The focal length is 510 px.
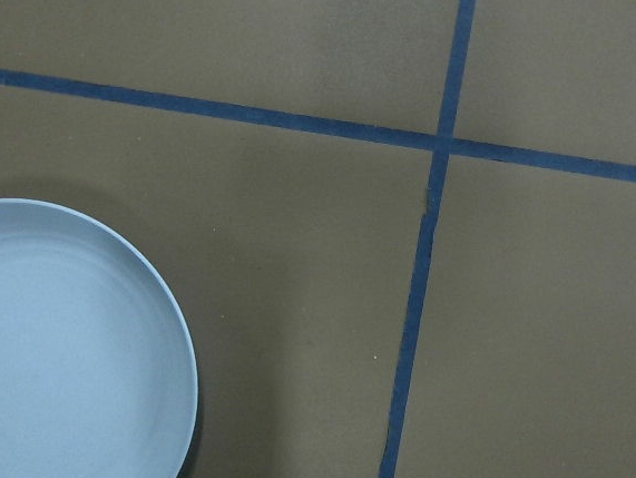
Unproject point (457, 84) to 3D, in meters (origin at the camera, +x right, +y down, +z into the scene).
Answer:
(0.087, -0.097, 0.325)

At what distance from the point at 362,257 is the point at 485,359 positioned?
0.10 m

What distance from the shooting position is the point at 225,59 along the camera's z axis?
32.9cm

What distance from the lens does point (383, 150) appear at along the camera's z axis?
1.074ft

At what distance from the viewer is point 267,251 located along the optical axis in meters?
0.33

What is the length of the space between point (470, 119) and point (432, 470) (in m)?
0.23

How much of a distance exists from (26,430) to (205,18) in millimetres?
291

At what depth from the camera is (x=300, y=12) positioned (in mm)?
327

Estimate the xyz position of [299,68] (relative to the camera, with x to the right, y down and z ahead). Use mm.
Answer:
(-12, -108, 328)

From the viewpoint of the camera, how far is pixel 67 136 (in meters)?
0.33

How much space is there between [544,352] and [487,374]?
38 mm

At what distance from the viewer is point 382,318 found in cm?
32.9

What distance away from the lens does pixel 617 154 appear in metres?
0.32

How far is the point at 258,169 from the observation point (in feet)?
1.08

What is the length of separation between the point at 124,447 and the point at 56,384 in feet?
0.20

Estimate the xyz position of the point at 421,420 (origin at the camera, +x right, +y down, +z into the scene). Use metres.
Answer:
(0.066, 0.116, 0.330)

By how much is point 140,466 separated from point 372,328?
171 millimetres

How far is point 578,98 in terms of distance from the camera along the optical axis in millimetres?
324
